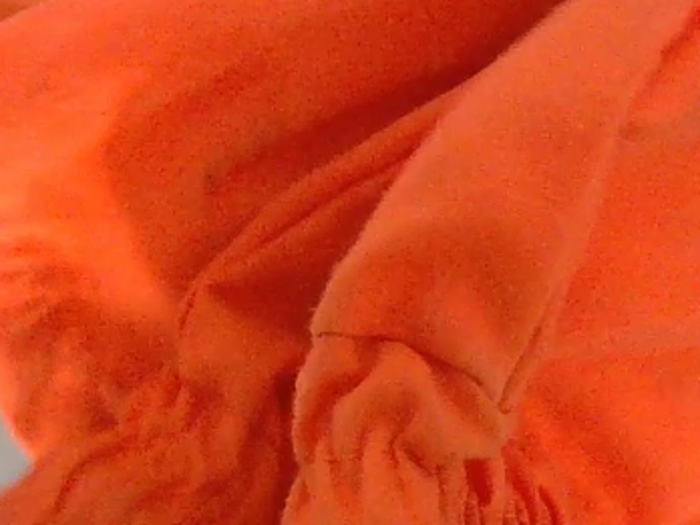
**How much distance separates the camera from the spot at (312, 21)? A rough figure will do. Reply in plain English.**
From the viewpoint of this photo, the spot at (312, 21) is 15 cm away.

**In this picture, how far from the camera is the orange shorts @ (684, 206)? A rough figure will do. Reply in plain English.**
The camera sees the orange shorts @ (684, 206) at a depth of 14 cm.

**Distance of the spot at (554, 383) from the lens? A rough figure will do. Reply in plain English.**
From the viewpoint of this photo, the spot at (554, 383) is 14 cm away.

**Find the depth of the spot at (670, 338). A rough figure will do. Reply in plain English.**
The spot at (670, 338) sits 15 cm from the camera.

**what is distance of the spot at (584, 324) to the camera
A rough figure will do. Reply in plain English.**
From the viewpoint of this photo, the spot at (584, 324) is 14 cm away.

**Is the spot at (467, 280) more than 20 cm from where the picture was taken? Return a boolean.**
false

**What is the true 3D distance from the spot at (670, 338) to the spot at (212, 387)? A rough figure will do. Reply in plain English.**
The spot at (670, 338) and the spot at (212, 387) are 9 cm apart.

**Please compute the straight-line distance between the orange shorts @ (684, 206) and the spot at (7, 214). A rough figure will do. Reply in plain English.**
In the real scene, the orange shorts @ (684, 206) and the spot at (7, 214) are separated by 12 cm, point to point.

